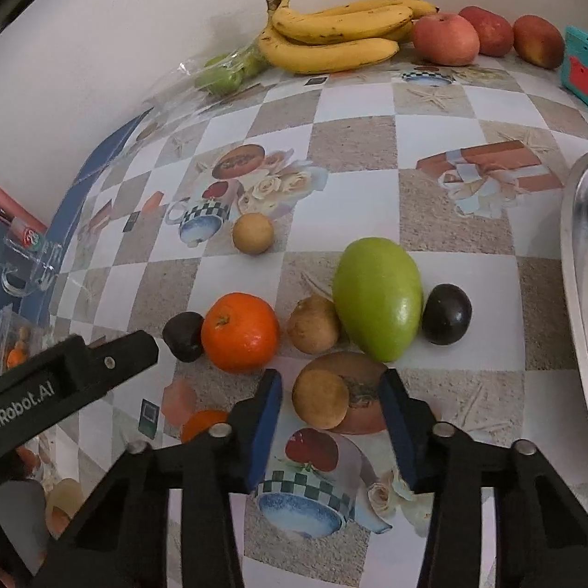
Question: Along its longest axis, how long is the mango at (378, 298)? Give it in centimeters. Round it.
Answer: around 5 centimeters

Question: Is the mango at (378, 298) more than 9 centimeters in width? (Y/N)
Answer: N

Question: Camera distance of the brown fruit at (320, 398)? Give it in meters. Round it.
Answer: around 0.12 meters

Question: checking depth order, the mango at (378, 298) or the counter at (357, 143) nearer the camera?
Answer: the mango

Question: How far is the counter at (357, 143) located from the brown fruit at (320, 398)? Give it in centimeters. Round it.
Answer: around 17 centimeters

